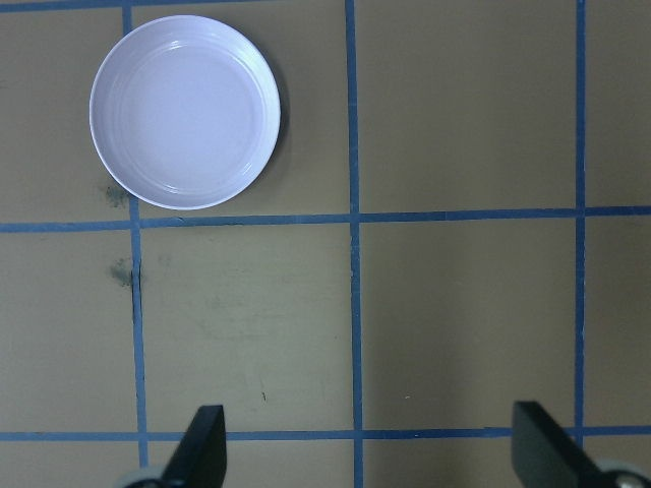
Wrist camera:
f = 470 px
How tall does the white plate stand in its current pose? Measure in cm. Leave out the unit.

2.4

